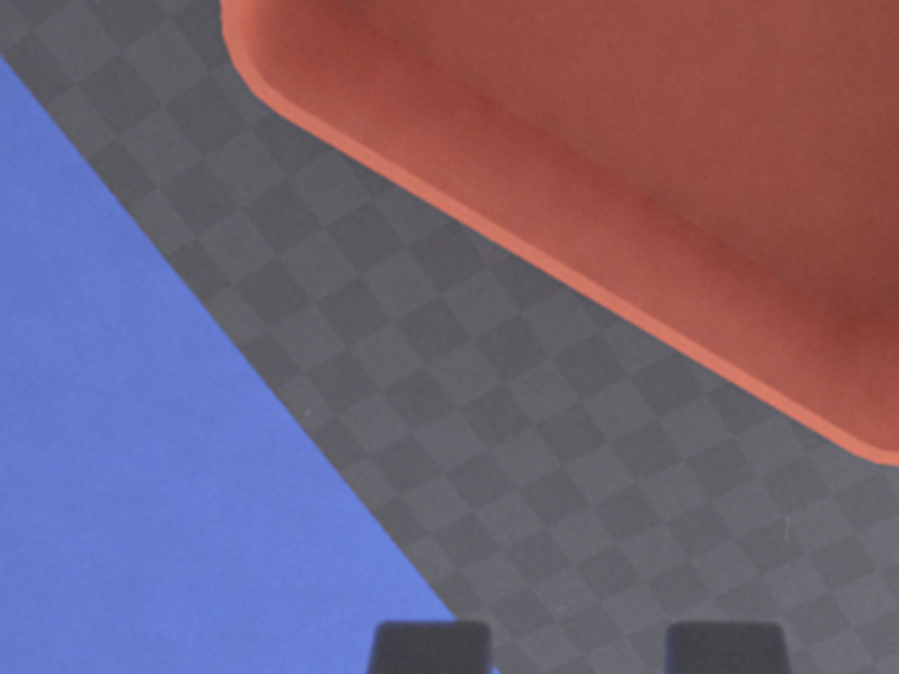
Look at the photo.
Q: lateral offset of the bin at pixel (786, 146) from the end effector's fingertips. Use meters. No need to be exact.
Right 0.04 meters.

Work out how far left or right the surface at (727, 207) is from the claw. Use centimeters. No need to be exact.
Right 3 centimeters.

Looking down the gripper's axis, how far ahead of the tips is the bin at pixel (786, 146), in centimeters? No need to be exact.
20 centimeters.

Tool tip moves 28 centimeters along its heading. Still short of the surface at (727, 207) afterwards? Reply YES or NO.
NO.

